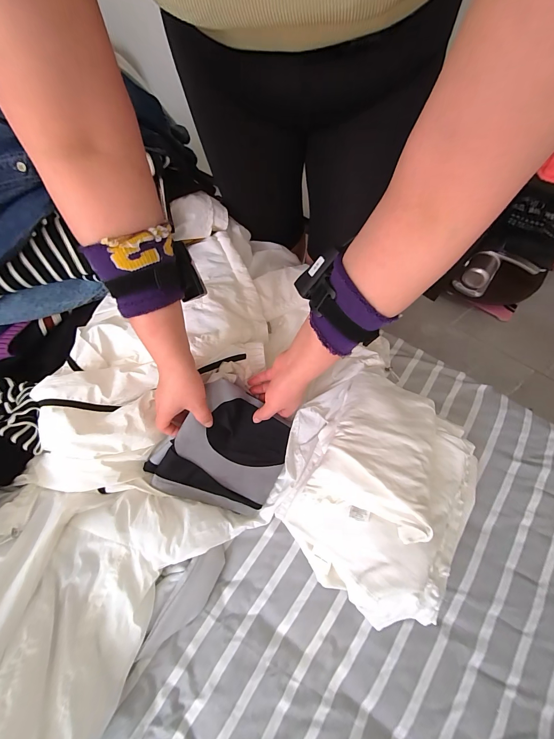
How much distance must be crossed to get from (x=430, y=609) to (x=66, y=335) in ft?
2.32

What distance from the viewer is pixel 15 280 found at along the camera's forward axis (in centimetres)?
46.3

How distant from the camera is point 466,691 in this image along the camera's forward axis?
1.244 feet

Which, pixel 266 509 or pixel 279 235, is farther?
pixel 279 235

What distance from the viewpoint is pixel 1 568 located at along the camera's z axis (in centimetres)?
35.5

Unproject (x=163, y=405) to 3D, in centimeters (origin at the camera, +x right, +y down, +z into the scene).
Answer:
(-15.1, 4.7, 40.2)

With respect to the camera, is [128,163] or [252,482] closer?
[128,163]

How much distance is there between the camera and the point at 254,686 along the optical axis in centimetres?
38.7

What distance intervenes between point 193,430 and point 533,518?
534 millimetres

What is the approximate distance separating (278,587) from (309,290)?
0.41m

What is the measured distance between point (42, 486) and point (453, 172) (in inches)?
23.35

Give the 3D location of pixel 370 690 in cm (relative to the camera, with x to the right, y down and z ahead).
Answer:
(11.9, 41.0, 38.8)

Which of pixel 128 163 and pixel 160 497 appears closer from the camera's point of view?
pixel 128 163

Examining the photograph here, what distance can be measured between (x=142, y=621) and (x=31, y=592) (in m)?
0.13

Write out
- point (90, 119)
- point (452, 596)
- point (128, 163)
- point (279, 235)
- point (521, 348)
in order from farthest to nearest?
point (521, 348)
point (279, 235)
point (452, 596)
point (128, 163)
point (90, 119)

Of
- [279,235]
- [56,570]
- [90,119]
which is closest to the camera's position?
[90,119]

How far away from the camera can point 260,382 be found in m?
0.51

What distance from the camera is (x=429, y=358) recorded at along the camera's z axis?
613 millimetres

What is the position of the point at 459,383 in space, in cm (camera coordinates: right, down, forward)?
(34.6, 2.7, 57.3)

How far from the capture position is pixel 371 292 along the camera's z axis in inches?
11.47

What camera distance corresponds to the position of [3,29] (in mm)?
179

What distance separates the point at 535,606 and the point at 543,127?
554 mm

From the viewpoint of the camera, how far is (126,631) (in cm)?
37.7
